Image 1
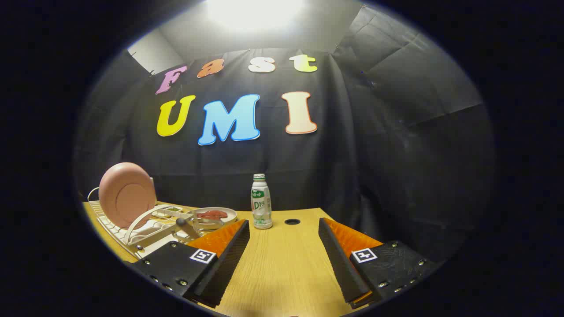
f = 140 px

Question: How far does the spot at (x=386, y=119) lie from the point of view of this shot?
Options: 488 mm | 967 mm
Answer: 488 mm

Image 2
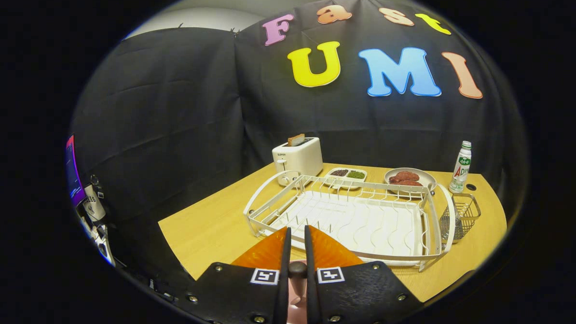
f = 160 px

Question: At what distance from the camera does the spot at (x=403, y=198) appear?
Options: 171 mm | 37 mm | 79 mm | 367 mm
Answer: 367 mm

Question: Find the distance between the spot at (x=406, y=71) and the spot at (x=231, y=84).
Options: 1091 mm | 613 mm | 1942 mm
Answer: 1091 mm

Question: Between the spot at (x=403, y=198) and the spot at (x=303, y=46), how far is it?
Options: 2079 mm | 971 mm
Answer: 971 mm

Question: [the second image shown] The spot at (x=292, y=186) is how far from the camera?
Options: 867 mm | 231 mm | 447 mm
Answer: 447 mm

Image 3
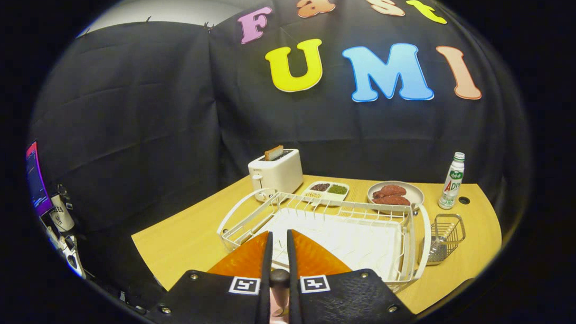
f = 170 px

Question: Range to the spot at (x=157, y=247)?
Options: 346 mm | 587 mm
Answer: 346 mm

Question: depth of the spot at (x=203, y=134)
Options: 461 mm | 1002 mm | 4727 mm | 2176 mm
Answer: 1002 mm

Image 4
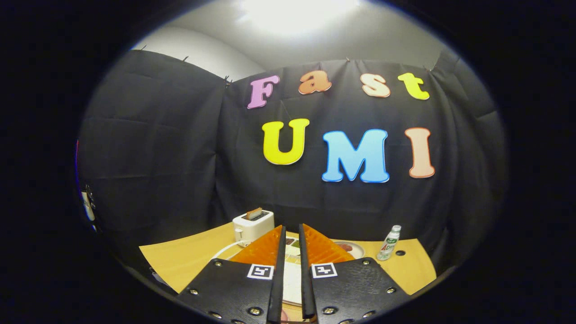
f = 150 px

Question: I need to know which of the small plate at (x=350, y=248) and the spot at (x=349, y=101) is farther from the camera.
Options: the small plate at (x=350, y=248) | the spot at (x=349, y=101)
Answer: the spot at (x=349, y=101)

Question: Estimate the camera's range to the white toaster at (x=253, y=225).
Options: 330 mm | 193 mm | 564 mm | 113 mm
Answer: 564 mm

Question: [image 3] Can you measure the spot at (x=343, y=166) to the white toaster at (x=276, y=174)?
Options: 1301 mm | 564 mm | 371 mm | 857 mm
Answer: 371 mm

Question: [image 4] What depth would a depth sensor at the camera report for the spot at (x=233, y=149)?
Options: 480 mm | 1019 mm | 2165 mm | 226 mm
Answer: 1019 mm

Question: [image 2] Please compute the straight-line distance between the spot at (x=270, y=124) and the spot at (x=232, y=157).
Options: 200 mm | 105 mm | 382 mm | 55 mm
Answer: 382 mm

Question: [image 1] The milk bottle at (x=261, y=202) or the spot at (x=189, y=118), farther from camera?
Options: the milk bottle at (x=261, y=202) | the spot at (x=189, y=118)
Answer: the spot at (x=189, y=118)

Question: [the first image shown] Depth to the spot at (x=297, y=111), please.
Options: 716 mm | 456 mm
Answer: 716 mm

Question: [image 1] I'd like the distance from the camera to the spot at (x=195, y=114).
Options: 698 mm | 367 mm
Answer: 698 mm

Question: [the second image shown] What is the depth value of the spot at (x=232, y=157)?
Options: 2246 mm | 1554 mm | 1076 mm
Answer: 1076 mm

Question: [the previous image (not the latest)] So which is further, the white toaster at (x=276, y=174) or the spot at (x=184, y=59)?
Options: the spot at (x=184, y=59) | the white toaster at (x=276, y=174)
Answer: the spot at (x=184, y=59)

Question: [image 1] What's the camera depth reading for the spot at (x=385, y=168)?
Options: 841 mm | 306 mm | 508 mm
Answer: 508 mm

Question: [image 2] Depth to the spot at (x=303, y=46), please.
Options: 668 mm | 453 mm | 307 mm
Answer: 668 mm

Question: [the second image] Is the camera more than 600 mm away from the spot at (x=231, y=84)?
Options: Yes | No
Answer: Yes

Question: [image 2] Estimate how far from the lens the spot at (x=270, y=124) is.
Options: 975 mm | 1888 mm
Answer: 975 mm

